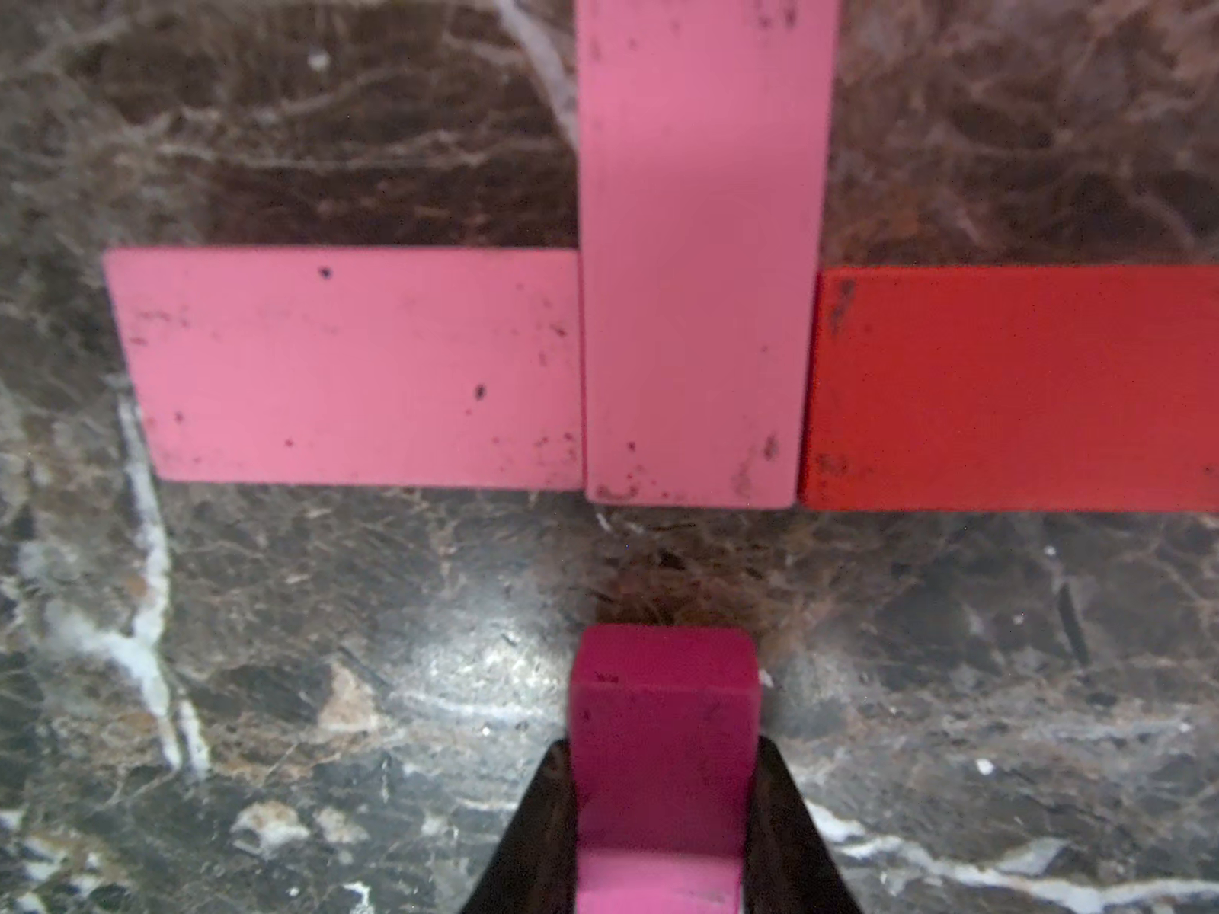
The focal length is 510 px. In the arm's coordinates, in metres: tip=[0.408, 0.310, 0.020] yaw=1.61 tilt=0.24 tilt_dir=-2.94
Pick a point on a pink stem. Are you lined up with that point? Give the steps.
Pink stem: pixel (701, 261)
Where the gripper would land: (657, 762)
Offset right in the picture ≈ 0.005 m
Offset up in the picture ≈ 0.079 m
Picture right, in the arm's axes = (cos(yaw), sin(yaw)) = (cos(1.61), sin(1.61)) = (-0.039, 0.999)
Picture up, in the arm's axes = (-sin(yaw), cos(yaw)) = (-0.999, -0.039)
Move = offset right * picture right + offset up * picture up = 0.005 * (-0.039, 0.999) + 0.079 * (-0.999, -0.039) = (-0.079, 0.002) m
Goal = tip + move = (0.408, 0.310) + (-0.079, 0.002) = (0.329, 0.312) m
Distance to move = sqrt((-0.079)^2 + 0.002^2) = 0.079 m
Lined up (within 0.02 m)? 0.079 >= 0.02, so no
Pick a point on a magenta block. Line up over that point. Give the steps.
Magenta block: pixel (661, 695)
Where the gripper would land: (657, 762)
Offset right in the picture ≈ 0.001 m
Offset up in the picture ≈ 0.023 m
Picture right, in the arm's axes = (cos(yaw), sin(yaw)) = (cos(1.61), sin(1.61)) = (-0.039, 0.999)
Picture up, in the arm's axes = (-sin(yaw), cos(yaw)) = (-0.999, -0.039)
Move = offset right * picture right + offset up * picture up = 0.001 * (-0.039, 0.999) + 0.023 * (-0.999, -0.039) = (-0.023, 0.000) m
Goal = tip + move = (0.408, 0.310) + (-0.023, 0.000) = (0.385, 0.310) m
Distance to move = sqrt((-0.023)^2 + 0.000^2) = 0.023 m
Lined up already (within 0.02 m)? 0.023 >= 0.02, so no
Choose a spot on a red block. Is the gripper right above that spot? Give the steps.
Red block: pixel (1061, 387)
Where the gripper would land: (657, 762)
Offset right in the picture ≈ 0.051 m
Offset up in the picture ≈ 0.066 m
Picture right, in the arm's axes = (cos(yaw), sin(yaw)) = (cos(1.61), sin(1.61)) = (-0.039, 0.999)
Picture up, in the arm's axes = (-sin(yaw), cos(yaw)) = (-0.999, -0.039)
Move = offset right * picture right + offset up * picture up = 0.051 * (-0.039, 0.999) + 0.066 * (-0.999, -0.039) = (-0.068, 0.048) m
Goal = tip + move = (0.408, 0.310) + (-0.068, 0.048) = (0.340, 0.358) m
Distance to move = sqrt((-0.068)^2 + 0.048^2) = 0.083 m
Lined up (within 0.02 m)? 0.083 >= 0.02, so no
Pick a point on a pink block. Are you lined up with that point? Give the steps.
Pink block: pixel (349, 364)
Where the gripper would land: (657, 762)
Offset right in the picture ≈ -0.040 m
Offset up in the picture ≈ 0.068 m
Picture right, in the arm's axes = (cos(yaw), sin(yaw)) = (cos(1.61), sin(1.61)) = (-0.039, 0.999)
Picture up, in the arm's axes = (-sin(yaw), cos(yaw)) = (-0.999, -0.039)
Move = offset right * picture right + offset up * picture up = -0.040 * (-0.039, 0.999) + 0.068 * (-0.999, -0.039) = (-0.066, -0.043) m
Goal = tip + move = (0.408, 0.310) + (-0.066, -0.043) = (0.342, 0.267) m
Distance to move = sqrt((-0.066)^2 + (-0.043)^2) = 0.079 m
Lined up (within 0.02 m)? 0.079 >= 0.02, so no
